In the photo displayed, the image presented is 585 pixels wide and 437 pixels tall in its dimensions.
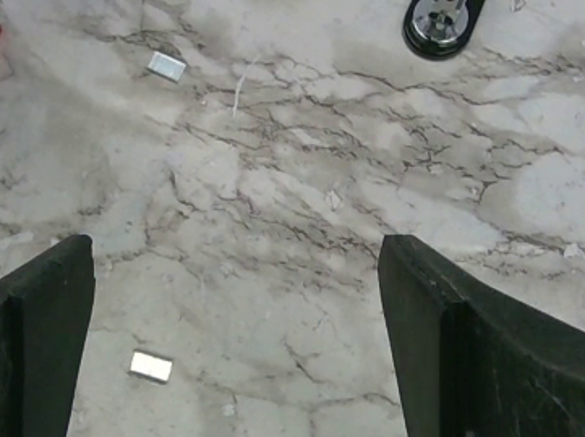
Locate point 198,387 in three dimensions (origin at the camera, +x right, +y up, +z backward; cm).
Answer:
(-5.0, -9.0, -34.5)

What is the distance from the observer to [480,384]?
0.09 meters

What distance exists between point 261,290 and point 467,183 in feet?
0.40

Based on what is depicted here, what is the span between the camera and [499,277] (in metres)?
0.33

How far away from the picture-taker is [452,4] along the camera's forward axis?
314mm

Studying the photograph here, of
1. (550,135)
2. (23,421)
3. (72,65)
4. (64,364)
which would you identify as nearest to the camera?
(23,421)

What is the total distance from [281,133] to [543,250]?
14.9 centimetres

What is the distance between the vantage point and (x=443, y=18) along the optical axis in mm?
326

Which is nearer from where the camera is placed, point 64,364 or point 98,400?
point 64,364

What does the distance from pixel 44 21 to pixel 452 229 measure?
0.872 feet

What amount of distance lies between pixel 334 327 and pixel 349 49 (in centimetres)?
15.1

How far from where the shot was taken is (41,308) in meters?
0.11

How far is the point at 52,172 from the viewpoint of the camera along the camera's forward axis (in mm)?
363

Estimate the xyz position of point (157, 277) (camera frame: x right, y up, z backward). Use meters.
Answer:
(-0.074, -0.032, -0.352)

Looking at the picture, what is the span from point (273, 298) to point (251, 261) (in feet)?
0.07

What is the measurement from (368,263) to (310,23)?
0.14 meters

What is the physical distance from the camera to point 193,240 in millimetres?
351

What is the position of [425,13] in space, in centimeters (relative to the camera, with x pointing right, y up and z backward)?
(7.1, 10.9, -33.5)

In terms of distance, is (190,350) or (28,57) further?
(28,57)

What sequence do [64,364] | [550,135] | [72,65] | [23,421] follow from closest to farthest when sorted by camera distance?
[23,421] → [64,364] → [550,135] → [72,65]

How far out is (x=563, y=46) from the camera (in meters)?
0.34

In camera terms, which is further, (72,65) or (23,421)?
(72,65)

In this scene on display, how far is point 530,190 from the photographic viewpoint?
0.33 meters
